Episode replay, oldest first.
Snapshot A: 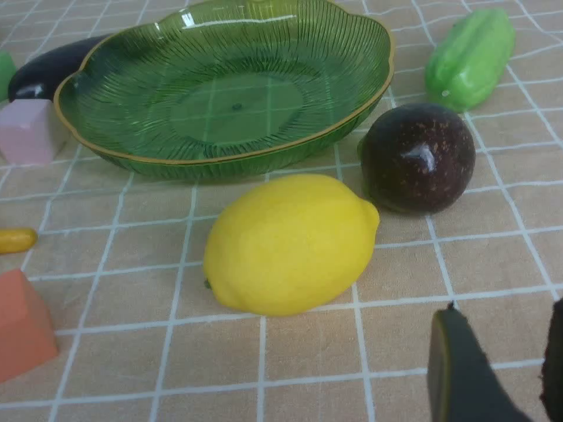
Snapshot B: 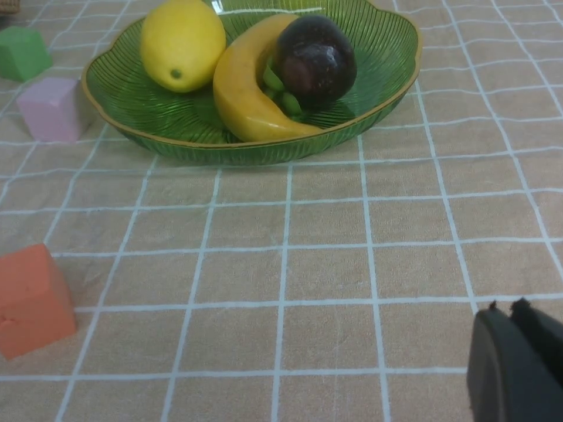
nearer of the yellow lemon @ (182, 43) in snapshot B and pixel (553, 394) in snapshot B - pixel (553, 394) in snapshot B
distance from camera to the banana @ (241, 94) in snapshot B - 14.1 in
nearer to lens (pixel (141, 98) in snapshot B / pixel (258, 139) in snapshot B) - pixel (258, 139) in snapshot B
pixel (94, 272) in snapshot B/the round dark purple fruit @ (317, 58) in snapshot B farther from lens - the round dark purple fruit @ (317, 58) in snapshot B
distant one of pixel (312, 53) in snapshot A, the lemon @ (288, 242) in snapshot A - pixel (312, 53) in snapshot A
